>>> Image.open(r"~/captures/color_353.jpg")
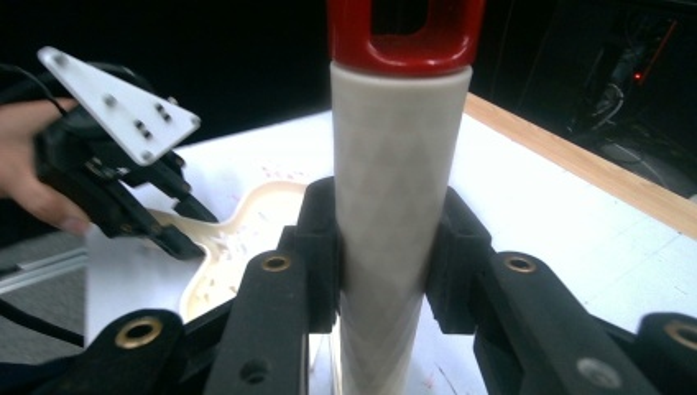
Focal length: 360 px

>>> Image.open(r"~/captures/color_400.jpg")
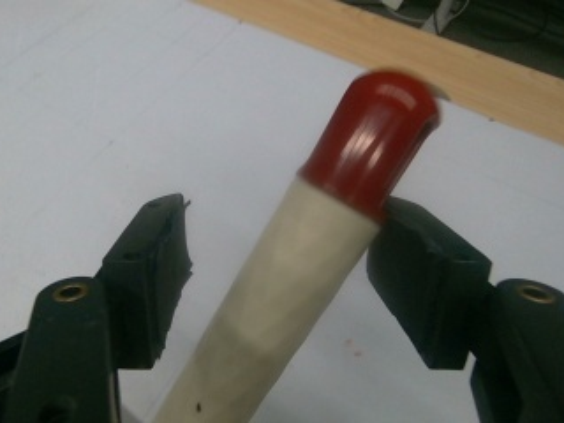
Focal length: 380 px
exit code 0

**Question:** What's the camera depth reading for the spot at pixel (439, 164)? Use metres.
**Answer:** 0.247 meters.

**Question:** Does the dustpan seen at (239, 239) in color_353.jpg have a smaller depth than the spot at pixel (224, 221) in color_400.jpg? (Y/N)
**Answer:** N.

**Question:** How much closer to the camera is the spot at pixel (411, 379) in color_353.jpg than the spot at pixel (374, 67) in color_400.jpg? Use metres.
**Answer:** 0.081 meters.

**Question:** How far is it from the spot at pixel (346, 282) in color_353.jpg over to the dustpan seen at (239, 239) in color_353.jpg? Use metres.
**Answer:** 0.258 meters.

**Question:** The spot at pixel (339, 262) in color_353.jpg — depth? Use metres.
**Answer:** 0.089 meters.

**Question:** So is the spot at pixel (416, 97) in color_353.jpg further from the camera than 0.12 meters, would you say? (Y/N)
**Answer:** N.

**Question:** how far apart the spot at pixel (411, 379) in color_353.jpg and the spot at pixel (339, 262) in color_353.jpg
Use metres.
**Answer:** 0.183 meters.

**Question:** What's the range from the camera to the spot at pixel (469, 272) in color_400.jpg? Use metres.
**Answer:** 0.076 meters.

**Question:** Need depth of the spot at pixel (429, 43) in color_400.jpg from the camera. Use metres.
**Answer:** 0.339 meters.

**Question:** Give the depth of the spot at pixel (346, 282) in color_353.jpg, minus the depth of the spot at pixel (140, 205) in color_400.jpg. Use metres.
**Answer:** -0.125 meters.

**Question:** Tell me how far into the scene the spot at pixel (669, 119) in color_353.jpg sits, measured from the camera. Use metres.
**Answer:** 1.548 meters.

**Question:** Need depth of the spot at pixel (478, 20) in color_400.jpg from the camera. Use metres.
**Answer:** 1.495 meters.

